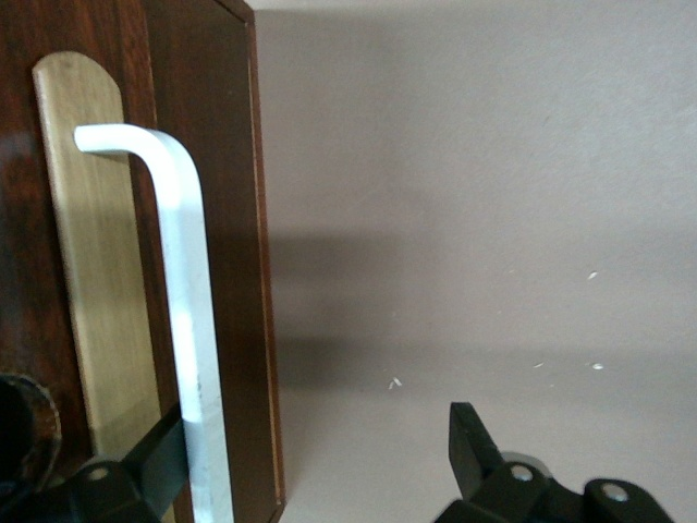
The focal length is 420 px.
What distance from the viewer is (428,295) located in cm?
26.3

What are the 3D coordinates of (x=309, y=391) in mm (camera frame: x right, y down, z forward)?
(-30, 88, 297)

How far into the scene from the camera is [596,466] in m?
0.26

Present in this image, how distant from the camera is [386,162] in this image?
0.26 metres

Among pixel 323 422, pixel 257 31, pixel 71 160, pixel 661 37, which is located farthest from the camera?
pixel 323 422

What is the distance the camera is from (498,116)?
0.769ft

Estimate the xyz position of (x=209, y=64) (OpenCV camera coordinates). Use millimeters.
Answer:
(-71, -101, 210)

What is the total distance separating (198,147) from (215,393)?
0.13 metres

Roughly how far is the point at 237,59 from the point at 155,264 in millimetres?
149

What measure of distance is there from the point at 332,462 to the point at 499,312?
0.16 metres

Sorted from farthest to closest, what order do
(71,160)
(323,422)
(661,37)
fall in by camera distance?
(323,422) → (661,37) → (71,160)

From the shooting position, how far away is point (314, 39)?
0.25m

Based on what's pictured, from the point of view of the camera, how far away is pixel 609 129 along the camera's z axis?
0.731ft

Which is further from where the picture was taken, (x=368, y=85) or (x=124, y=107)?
(x=368, y=85)

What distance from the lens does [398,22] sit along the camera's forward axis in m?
0.24

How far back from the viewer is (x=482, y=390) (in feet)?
0.87

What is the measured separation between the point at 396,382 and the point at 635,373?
14.0cm

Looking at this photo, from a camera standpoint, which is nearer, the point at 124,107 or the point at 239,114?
the point at 124,107

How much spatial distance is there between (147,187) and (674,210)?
25.4 cm

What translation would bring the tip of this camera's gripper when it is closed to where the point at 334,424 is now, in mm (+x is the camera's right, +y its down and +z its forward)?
(-2, 49, 132)

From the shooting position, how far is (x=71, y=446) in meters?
0.12

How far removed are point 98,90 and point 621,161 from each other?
9.52 inches

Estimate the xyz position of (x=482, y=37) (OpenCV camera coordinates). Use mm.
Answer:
(72, -125, 229)

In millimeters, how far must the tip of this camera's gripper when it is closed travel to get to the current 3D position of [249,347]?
112

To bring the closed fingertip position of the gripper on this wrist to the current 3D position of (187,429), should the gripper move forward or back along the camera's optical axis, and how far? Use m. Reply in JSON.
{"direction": "back", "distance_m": 0.037}

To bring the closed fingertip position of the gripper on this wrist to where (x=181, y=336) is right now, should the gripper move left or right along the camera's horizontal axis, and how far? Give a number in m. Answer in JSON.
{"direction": "left", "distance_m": 0.038}

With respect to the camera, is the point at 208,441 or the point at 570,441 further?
the point at 570,441
